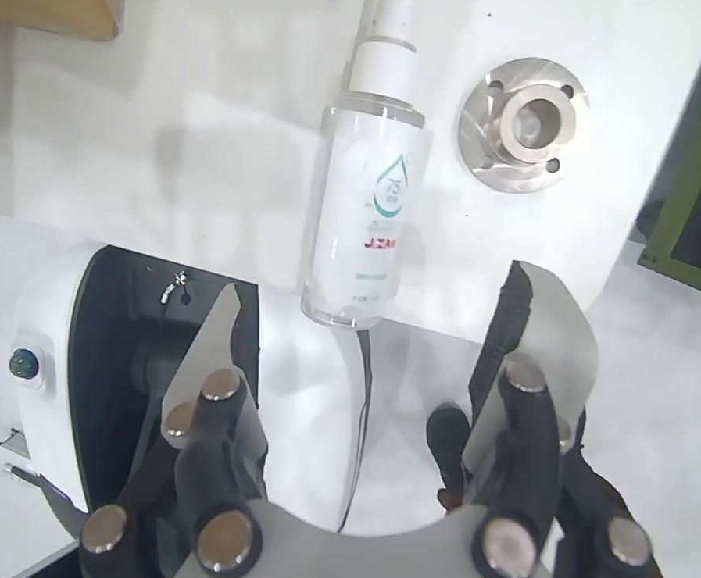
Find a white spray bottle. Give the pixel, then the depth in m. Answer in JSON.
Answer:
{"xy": [370, 185], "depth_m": 0.147}

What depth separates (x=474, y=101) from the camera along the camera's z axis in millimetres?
162

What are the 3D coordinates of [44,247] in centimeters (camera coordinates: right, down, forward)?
(-77.5, -10.2, 96.2)

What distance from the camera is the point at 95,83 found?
0.187m

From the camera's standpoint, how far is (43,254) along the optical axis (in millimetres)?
966

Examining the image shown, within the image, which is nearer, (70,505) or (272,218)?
(272,218)

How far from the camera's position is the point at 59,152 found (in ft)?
0.659

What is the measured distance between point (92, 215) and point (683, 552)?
150.5 centimetres

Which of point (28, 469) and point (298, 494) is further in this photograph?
point (28, 469)

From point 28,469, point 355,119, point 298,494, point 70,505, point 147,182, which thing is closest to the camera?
point 355,119

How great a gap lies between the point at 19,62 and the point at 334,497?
640mm

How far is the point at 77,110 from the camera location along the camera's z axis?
0.192m

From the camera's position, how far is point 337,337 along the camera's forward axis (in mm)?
557

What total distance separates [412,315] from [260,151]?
0.366 feet

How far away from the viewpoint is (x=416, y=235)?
0.601 feet

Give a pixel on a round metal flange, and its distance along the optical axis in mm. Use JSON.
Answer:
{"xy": [526, 126], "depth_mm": 150}

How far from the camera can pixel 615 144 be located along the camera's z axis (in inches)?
6.23

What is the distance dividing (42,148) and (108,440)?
0.618 meters

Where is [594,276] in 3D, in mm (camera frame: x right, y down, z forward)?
(120, -6, 177)
